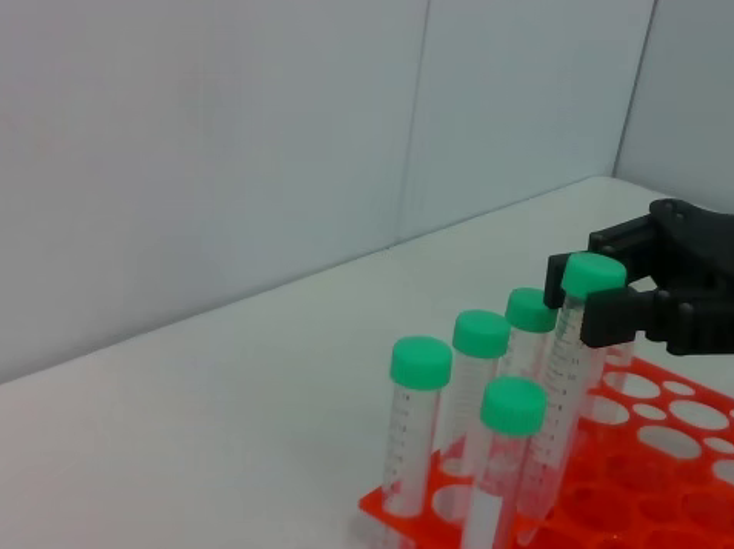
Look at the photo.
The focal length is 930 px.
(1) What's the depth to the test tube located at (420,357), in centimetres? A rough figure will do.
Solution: 31cm or so.
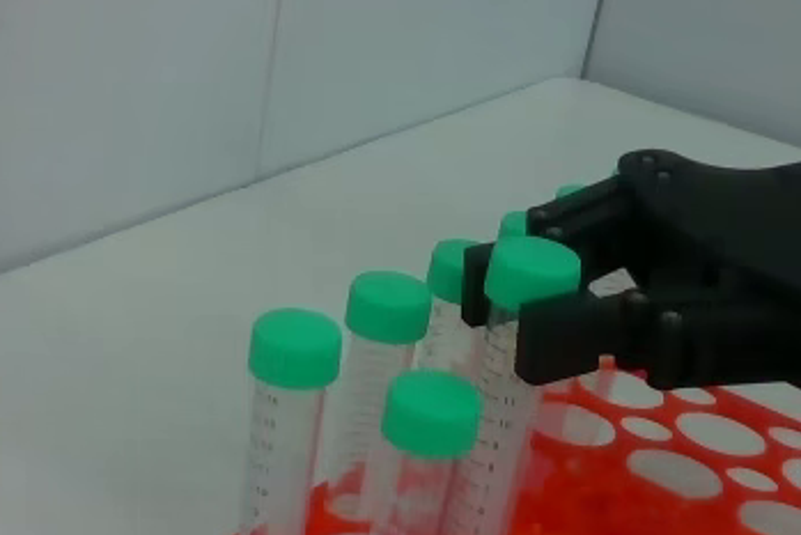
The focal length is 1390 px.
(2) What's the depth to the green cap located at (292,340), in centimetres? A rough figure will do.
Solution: 30cm or so.
